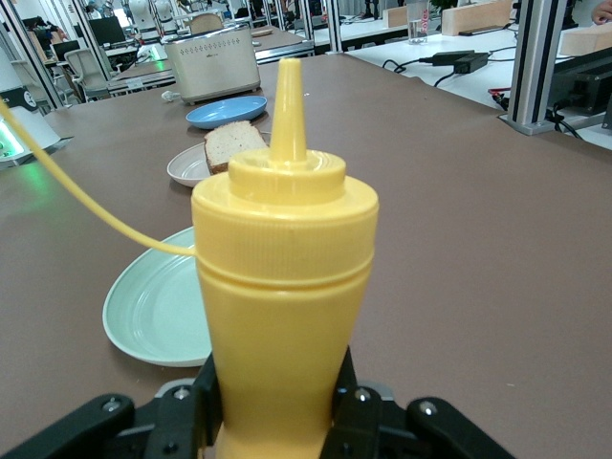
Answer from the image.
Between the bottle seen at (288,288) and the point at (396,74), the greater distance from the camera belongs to the point at (396,74).
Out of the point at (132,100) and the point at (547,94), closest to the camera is the point at (547,94).
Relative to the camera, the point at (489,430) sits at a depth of 20.9 centimeters.
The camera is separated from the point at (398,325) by 28.3 centimeters.
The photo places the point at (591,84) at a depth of 56.1 centimeters.
